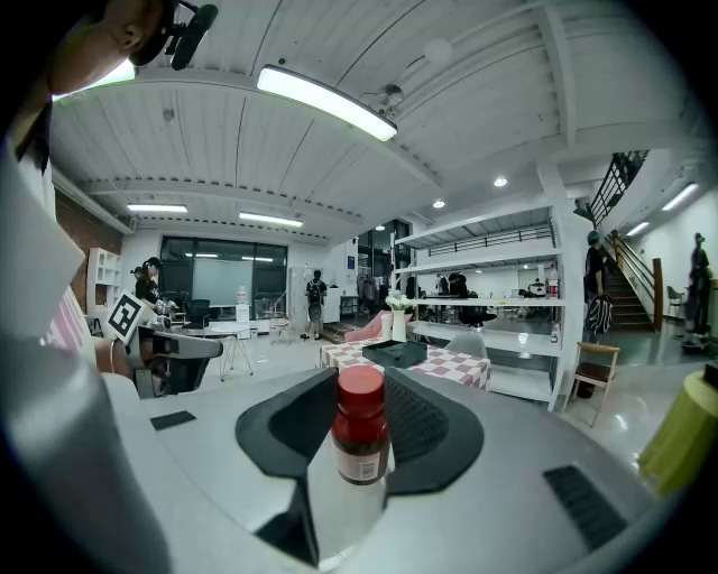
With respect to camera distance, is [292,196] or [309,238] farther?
[309,238]

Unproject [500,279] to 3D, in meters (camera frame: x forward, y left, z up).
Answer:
(5.465, -5.371, 0.240)

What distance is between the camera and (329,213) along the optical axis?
3.329 metres

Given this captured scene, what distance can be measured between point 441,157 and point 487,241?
17.011 ft

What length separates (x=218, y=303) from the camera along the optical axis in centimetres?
372.9

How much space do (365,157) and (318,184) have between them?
95.2 centimetres

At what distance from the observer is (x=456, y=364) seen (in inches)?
28.65

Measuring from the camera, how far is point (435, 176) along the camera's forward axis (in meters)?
2.228

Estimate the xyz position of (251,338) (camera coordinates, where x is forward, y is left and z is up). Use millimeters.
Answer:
(3807, 2815, -1339)

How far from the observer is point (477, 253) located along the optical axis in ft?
19.558

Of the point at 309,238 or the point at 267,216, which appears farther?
the point at 309,238

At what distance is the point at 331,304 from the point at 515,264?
430.9 cm

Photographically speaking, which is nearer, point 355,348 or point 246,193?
point 355,348

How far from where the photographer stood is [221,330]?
1899mm

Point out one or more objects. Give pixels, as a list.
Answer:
- small red-capped glass bottle [362, 432]

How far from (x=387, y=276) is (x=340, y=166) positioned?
5.392 metres

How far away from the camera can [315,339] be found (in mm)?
4050

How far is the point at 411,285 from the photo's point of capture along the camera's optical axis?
319.3cm
